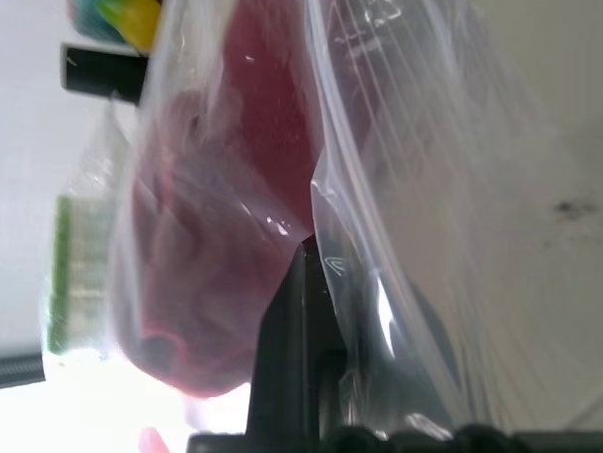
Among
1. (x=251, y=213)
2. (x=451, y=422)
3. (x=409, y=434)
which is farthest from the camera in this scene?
(x=251, y=213)

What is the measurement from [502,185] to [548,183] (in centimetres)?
1.6

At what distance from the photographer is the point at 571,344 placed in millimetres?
136

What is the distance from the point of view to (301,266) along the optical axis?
0.261ft

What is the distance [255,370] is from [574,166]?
138mm

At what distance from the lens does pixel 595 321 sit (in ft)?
0.44

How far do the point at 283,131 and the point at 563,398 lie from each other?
5.25 inches

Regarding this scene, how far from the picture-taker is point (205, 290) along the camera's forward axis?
0.375ft

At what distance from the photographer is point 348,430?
0.05 m

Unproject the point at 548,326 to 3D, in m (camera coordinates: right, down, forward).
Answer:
(0.090, 0.037, 0.139)

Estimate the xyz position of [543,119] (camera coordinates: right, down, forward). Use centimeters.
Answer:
(9.2, -4.1, 14.5)

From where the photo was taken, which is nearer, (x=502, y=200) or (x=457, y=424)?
(x=457, y=424)

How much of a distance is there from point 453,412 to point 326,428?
0.099 ft

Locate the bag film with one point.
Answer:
(401, 234)

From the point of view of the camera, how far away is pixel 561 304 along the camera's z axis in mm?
139

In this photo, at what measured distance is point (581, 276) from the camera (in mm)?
138

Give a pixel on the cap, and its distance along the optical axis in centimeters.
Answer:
(224, 244), 11.4 centimeters

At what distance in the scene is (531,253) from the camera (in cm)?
14.4

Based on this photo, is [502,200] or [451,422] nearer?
[451,422]
